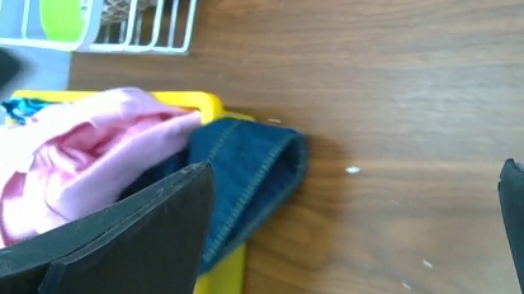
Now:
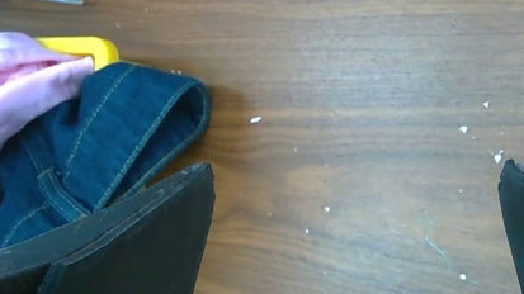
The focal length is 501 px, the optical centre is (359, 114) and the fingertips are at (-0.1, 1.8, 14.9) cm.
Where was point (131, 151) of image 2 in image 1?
[235, 203]
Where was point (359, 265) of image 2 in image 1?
out of view
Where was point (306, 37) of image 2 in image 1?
[403, 88]
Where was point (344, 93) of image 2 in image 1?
[443, 145]
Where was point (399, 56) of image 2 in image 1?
[500, 108]
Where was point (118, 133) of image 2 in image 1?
[225, 187]
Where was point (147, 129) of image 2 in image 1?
[251, 183]
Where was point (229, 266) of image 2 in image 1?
out of view
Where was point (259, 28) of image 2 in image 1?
[355, 79]
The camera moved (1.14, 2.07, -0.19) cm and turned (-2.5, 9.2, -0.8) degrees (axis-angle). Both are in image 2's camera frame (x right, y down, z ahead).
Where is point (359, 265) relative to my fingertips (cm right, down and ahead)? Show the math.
In image 1: out of view, so can't triangulate
Depth by eye ~ 32.1 cm
Right of the camera = (x - centre x) * depth / focal length = (359 - 359) * 32.1 / 501 = 0.0 cm
Down from the camera = (y - centre y) * depth / focal length = (265 - 114) * 32.1 / 501 = 9.7 cm
From the fingertips = (right, down, depth) - fingertips = (0.0, 9.7, 32.1) - (-0.1, 1.8, 14.9) = (0.1, 7.9, 17.2) cm
Would the fingertips close on that exact spot? no
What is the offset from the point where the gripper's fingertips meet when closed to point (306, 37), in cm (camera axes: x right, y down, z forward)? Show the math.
In image 1: (403, 88)
Lens distortion: small
With the camera's turn undone = (403, 88) rotated by (2.5, -9.2, 0.8) degrees = (323, 66)
Parallax in y = 66 - 37 = 29 px
Pixels from centre = 66 - 114 = -48 px
Depth = (focal length * move down - pixels from centre * move ahead) / parallax = (501 * 2.07 - (-48) * (-0.19)) / 29 = (1037.07 - 9.12) / 29 = 1027.95 / 29 = 35.4 cm
Right of the camera = (x - centre x) * depth / focal length = (306 - 359) * 35.4 / 501 = -3.7 cm
Down from the camera = (y - centre y) * depth / focal length = (37 - 114) * 35.4 / 501 = -5.4 cm
From the fingertips = (right, down, depth) - fingertips = (-3.7, -5.4, 35.4) - (-0.1, 1.8, 14.9) = (-3.6, -7.2, 20.5) cm
Would the fingertips close on that exact spot? no
